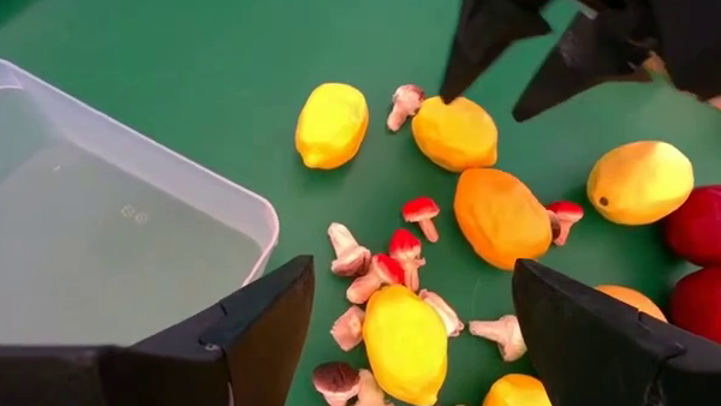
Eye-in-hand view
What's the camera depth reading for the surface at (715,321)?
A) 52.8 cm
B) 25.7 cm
B
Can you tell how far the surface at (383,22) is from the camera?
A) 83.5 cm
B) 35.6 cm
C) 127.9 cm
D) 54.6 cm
B
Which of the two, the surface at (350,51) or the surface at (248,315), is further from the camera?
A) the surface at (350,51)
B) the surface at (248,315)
A
